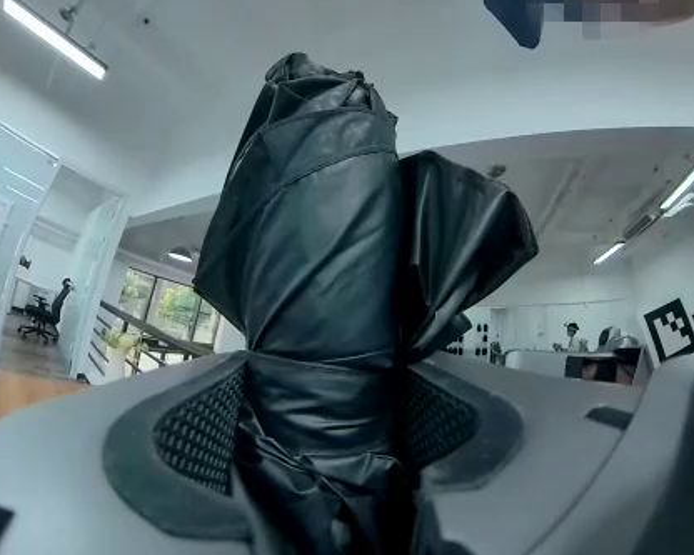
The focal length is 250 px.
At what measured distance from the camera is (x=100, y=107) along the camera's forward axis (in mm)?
1145

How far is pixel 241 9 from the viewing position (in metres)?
0.86

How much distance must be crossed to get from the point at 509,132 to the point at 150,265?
424.5 centimetres

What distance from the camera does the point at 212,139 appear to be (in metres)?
1.44

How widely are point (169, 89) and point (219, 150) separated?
885mm

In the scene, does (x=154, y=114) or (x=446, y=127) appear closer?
(x=446, y=127)

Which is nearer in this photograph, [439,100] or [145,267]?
[439,100]

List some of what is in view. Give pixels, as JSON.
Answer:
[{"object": "umbrella", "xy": [329, 292]}]

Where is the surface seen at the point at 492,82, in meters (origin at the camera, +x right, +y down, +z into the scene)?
(0.658, -0.774, 0.809)

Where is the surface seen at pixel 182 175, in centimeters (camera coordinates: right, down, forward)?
(-120.5, -72.4, 149.1)

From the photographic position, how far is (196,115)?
65.06 inches

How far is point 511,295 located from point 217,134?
509.7 cm

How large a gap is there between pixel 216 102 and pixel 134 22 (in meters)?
0.91

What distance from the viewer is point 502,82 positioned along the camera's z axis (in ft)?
2.59

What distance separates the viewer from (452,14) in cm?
88.1

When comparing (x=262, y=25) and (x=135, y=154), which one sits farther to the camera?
(x=135, y=154)

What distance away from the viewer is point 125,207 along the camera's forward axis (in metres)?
1.59

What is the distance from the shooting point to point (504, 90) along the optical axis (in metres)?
0.79
